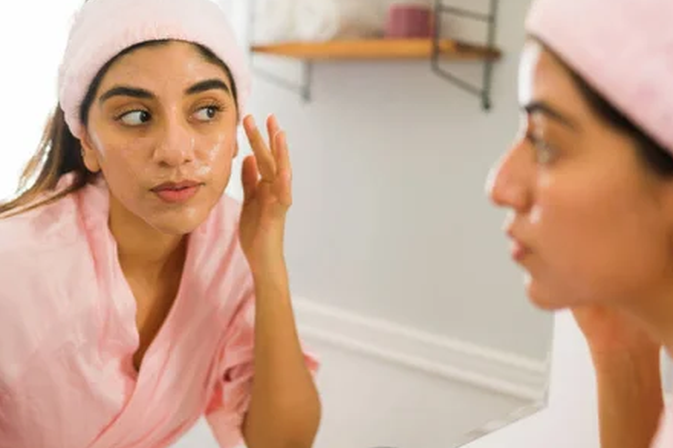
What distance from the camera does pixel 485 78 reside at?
39.4 inches

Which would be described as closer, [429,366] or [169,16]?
[169,16]

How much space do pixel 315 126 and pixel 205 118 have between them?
21 centimetres

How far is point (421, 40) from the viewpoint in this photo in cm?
96

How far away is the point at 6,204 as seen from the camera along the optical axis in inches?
23.8

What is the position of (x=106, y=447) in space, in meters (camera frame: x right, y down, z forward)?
(-0.21, 0.20, 0.71)

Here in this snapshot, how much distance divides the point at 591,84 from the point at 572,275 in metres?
0.13

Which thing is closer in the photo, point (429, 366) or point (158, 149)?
point (158, 149)

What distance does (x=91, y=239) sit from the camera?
0.68 meters

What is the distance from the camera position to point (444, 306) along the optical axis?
1023 mm

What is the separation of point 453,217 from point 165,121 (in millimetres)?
495

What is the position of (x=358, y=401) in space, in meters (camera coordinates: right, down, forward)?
(0.03, 0.20, 0.89)

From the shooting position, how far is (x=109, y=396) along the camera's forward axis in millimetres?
712

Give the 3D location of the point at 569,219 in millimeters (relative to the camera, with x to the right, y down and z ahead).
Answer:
(154, -3, 515)

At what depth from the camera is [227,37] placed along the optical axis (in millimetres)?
675

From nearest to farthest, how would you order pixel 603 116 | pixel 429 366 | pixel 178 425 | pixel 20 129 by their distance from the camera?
pixel 603 116, pixel 20 129, pixel 178 425, pixel 429 366

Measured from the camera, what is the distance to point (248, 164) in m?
0.75

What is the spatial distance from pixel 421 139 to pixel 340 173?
0.15 m

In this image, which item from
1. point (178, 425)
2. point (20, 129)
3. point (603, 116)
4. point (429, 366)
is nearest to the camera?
point (603, 116)

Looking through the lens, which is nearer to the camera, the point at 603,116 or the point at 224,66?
the point at 603,116

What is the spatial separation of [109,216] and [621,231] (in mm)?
420

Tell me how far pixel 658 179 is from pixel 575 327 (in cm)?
66

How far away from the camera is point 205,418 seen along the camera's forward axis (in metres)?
0.76
